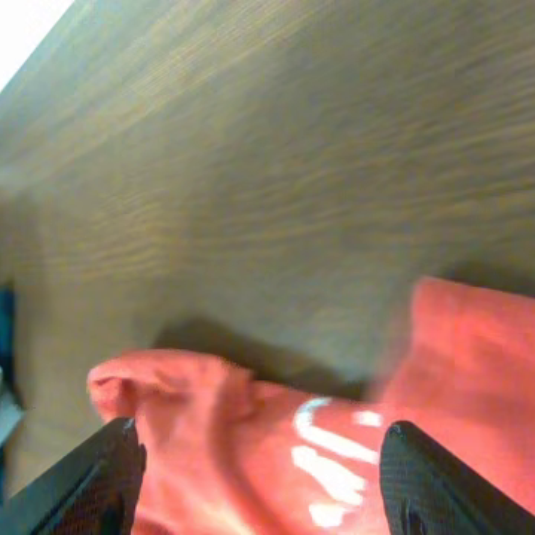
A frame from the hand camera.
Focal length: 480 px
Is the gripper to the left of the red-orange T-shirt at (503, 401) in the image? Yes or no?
Yes
